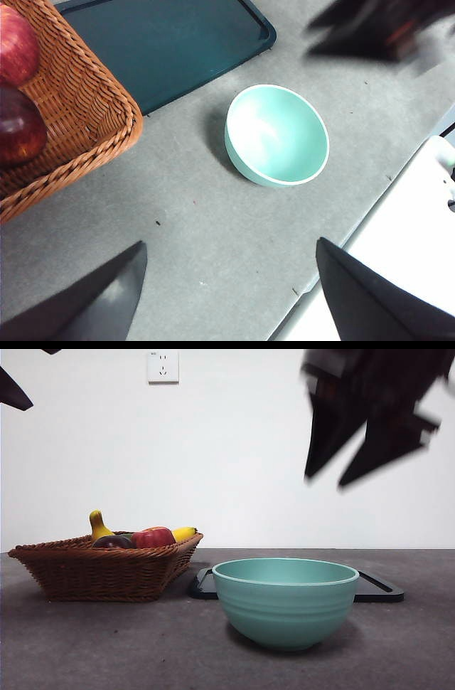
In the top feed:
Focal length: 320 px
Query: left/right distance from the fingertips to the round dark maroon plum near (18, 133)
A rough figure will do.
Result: From here, 0.17 metres to the left.
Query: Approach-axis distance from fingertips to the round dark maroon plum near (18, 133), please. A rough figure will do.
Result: Around 0.14 metres forward.
